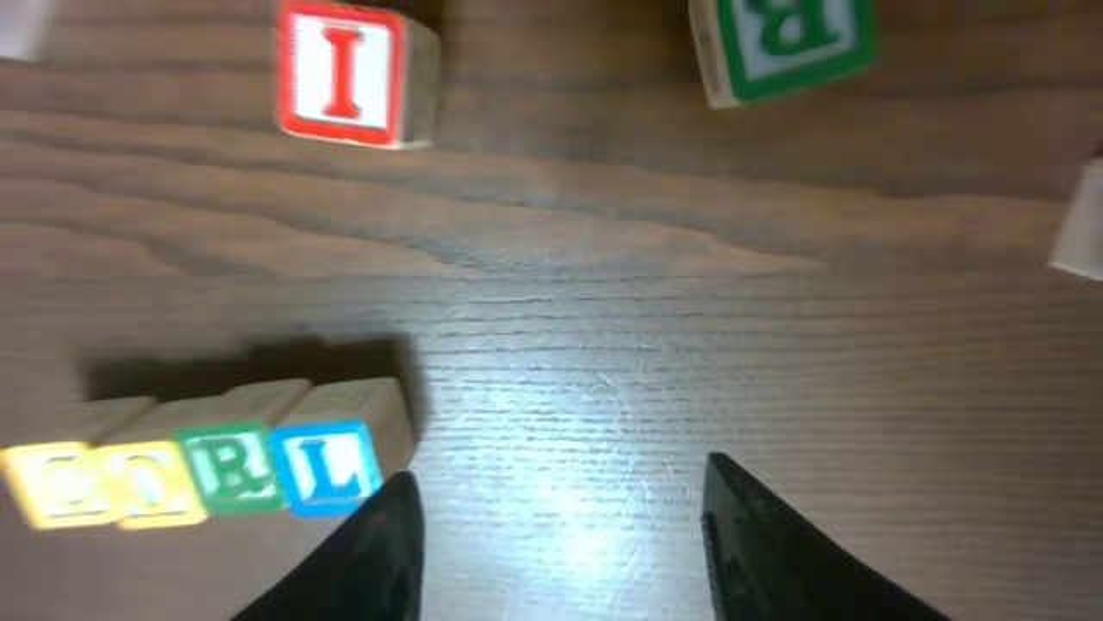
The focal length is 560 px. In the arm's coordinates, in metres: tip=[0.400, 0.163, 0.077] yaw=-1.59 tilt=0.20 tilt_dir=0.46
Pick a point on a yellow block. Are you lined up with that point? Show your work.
Yellow block: pixel (150, 489)
Spot straight below the gripper: (572, 350)
Offset right in the picture ≈ -0.129 m
Offset up in the picture ≈ -0.040 m
Picture right, in the arm's axes = (cos(yaw), sin(yaw)) = (cos(-1.59), sin(-1.59)) = (-0.019, -1.000)
Picture up, in the arm's axes = (-sin(yaw), cos(yaw)) = (1.000, -0.019)
Move = offset right * picture right + offset up * picture up = -0.129 * (-0.019, -1.000) + (-0.040) * (1.000, -0.019) = (-0.038, 0.130) m
New position = tip + move = (0.400, 0.163) + (-0.038, 0.130) = (0.362, 0.293) m
Distance to move = sqrt((-0.038)^2 + 0.130^2) = 0.135 m
Lined up (within 0.02 m)? 0.135 >= 0.02, so no
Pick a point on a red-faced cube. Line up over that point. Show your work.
Red-faced cube: pixel (357, 52)
Spot straight below the gripper: (572, 350)
Offset right in the picture ≈ -0.050 m
Offset up in the picture ≈ 0.082 m
Picture right, in the arm's axes = (cos(yaw), sin(yaw)) = (cos(-1.59), sin(-1.59)) = (-0.019, -1.000)
Picture up, in the arm's axes = (-sin(yaw), cos(yaw)) = (1.000, -0.019)
Move = offset right * picture right + offset up * picture up = -0.050 * (-0.019, -1.000) + 0.082 * (1.000, -0.019) = (0.083, 0.048) m
New position = tip + move = (0.400, 0.163) + (0.083, 0.048) = (0.483, 0.211) m
Distance to move = sqrt(0.083^2 + 0.048^2) = 0.096 m
Lined up before moving (within 0.02 m)? 0.096 >= 0.02, so no
